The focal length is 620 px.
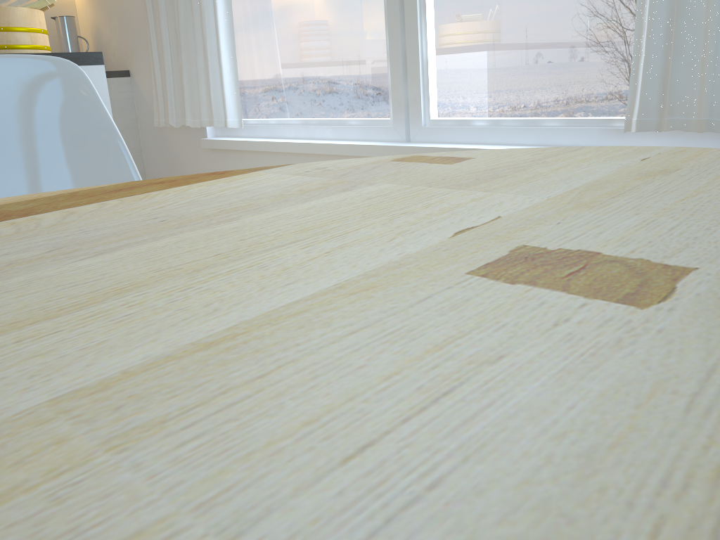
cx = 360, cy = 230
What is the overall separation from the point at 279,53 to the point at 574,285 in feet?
9.59

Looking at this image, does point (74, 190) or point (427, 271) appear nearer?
point (427, 271)

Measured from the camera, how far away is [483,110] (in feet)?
7.68

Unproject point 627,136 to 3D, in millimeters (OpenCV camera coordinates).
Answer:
(848, -300, 1973)

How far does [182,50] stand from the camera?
3186 mm

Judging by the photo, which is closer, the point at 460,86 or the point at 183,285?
the point at 183,285

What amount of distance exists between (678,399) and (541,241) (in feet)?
0.60

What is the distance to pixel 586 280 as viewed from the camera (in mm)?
296

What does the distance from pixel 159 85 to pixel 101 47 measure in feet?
2.72

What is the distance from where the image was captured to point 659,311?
0.25m

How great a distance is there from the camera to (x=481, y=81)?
232 cm

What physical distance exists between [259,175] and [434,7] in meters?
1.91

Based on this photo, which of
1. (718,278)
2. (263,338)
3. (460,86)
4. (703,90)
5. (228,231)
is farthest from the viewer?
(460,86)

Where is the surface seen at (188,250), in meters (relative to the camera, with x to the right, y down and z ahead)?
(-0.11, 0.01, 0.40)

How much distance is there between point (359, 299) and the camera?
11.5 inches

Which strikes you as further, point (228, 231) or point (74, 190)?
point (74, 190)

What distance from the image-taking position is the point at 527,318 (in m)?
0.26

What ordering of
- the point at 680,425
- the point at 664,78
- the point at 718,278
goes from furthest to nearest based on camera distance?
the point at 664,78 > the point at 718,278 > the point at 680,425

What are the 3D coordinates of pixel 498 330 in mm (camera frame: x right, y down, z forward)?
(55, 39, 247)

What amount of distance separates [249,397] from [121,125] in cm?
399

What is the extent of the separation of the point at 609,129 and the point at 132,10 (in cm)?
289

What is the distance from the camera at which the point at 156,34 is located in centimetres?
344

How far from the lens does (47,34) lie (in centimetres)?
197
